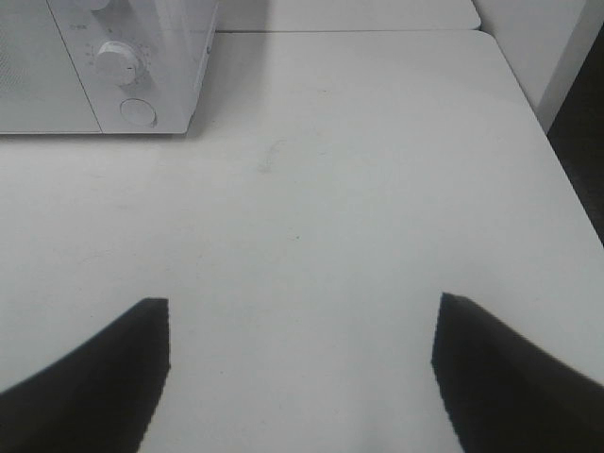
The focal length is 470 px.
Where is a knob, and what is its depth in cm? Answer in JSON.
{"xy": [118, 65], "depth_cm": 43.5}
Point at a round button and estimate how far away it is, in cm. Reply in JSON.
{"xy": [137, 112], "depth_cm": 49.4}
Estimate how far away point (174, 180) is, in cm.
49.3
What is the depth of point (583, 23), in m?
0.492
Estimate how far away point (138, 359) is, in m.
0.098
